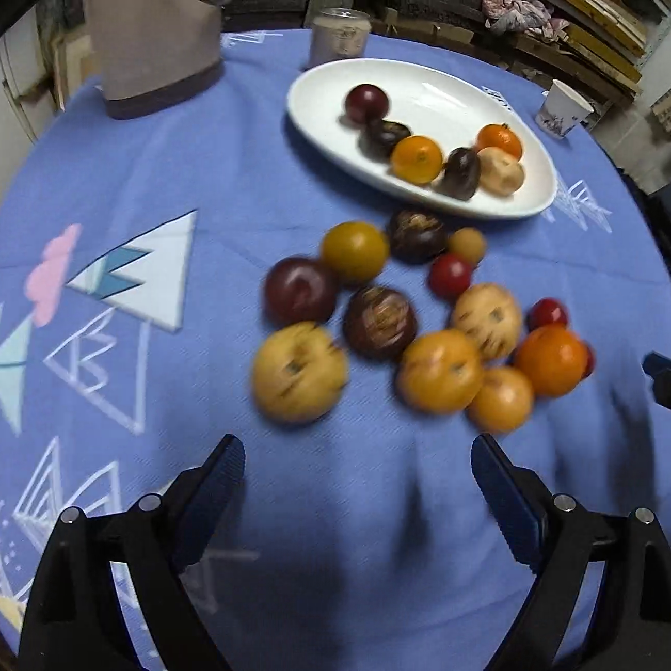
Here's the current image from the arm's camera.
Would the blue patterned cloth @ (114, 327) sit on the right once the photo is rotated through 180 degrees? Format: JSON Answer: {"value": "yes"}
If a robot used the pale yellow round fruit @ (301, 369)'s position as its estimate of where the orange fruit @ (553, 357) is, which way would that estimate be off in the image, left or right? Format: JSON Answer: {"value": "left"}
If the arm swaps the places of the orange fruit @ (553, 357) and the pale yellow round fruit @ (301, 369), which way does the pale yellow round fruit @ (301, 369) travel in the image, right or left? Format: JSON Answer: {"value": "right"}
